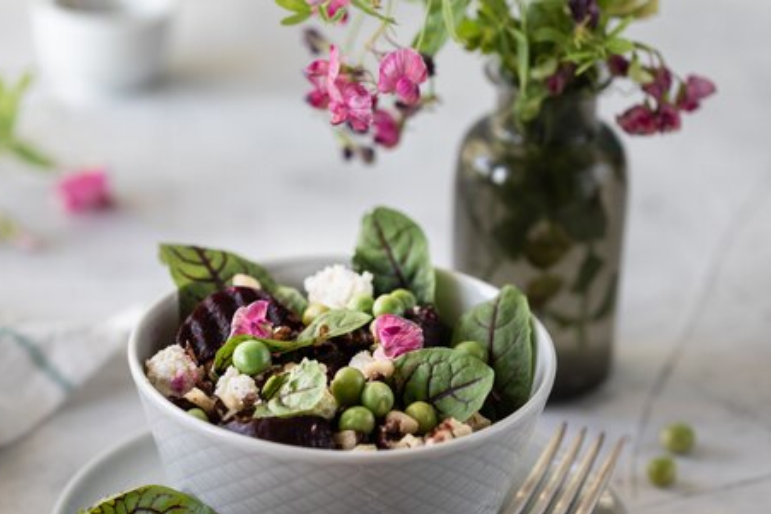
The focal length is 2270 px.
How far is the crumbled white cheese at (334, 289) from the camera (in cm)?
74.3
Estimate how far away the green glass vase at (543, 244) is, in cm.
83.3
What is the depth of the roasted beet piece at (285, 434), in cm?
67.4
